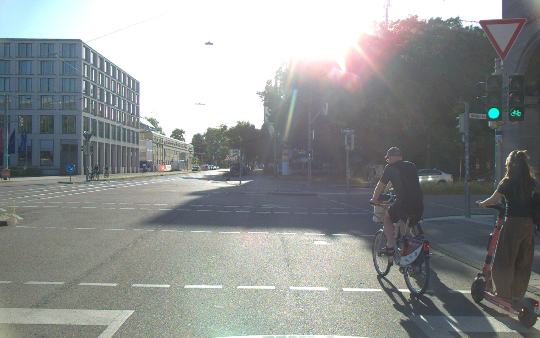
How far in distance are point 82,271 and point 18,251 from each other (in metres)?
2.28

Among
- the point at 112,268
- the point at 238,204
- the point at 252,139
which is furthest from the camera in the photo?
the point at 252,139

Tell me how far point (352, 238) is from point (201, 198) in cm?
1174

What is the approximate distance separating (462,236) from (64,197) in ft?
58.4

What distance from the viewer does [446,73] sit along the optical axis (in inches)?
1715

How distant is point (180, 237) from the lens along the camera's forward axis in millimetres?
10173

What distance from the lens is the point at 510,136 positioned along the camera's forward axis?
1402 cm

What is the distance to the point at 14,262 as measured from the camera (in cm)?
727

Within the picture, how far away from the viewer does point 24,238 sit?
9.37 meters

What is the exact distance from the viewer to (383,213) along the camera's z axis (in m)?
6.71

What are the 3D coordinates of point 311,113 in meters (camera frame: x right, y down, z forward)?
(3.56, -4.82, 43.83)

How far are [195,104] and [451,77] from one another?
1186 inches

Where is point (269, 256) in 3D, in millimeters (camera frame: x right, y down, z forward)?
(-90, 1516, 8017)

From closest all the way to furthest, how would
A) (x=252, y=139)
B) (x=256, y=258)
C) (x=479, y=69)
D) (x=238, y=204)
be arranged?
(x=256, y=258)
(x=238, y=204)
(x=479, y=69)
(x=252, y=139)

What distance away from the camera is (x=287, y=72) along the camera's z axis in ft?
165

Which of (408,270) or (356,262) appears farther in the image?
(356,262)

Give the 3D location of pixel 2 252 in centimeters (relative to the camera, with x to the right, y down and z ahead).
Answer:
(-482, 145, 805)

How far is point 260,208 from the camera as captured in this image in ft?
56.5

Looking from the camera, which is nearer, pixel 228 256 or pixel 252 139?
pixel 228 256

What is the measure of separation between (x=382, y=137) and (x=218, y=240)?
3825cm

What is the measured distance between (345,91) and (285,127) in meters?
7.29

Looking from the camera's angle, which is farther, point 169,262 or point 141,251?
point 141,251

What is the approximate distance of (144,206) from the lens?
17252 millimetres
